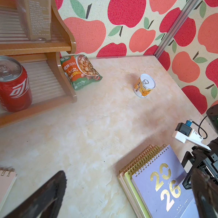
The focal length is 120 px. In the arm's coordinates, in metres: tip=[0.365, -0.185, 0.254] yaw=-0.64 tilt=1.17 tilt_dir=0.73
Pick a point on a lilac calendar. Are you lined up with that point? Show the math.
Lilac calendar: at (161, 186)
Where the gripper would land if it went straight down: (80, 196)
Error right in the picture ≈ 0.179 m
Error up in the picture ≈ 0.019 m
Picture right, in the arm's axes = (cos(yaw), sin(yaw)) = (cos(-0.64), sin(-0.64)) = (0.802, -0.597)
Picture up, in the arm's axes = (-sin(yaw), cos(yaw)) = (0.597, 0.802)
Move = error right × picture right + error up × picture up = 0.179 × (0.802, -0.597) + 0.019 × (0.597, 0.802) = (0.155, -0.092) m
Goal = tip + move = (0.365, -0.185) + (0.155, -0.092) = (0.520, -0.277) m
Distance to move = √(0.155² + (-0.092)²) = 0.180 m
Lined up (within 0.02 m)? 0.180 ≥ 0.02, so no
